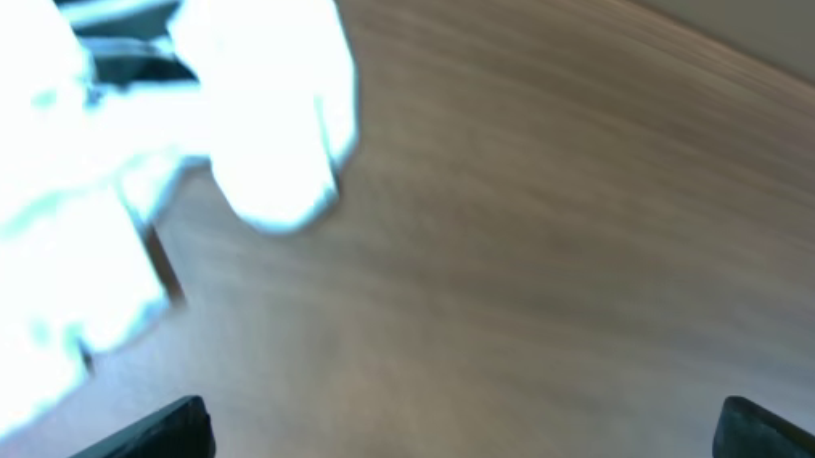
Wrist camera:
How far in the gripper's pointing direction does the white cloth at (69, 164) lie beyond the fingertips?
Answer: about 141 millimeters
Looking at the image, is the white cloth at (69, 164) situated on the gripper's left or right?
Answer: left
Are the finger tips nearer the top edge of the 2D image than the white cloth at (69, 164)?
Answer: no
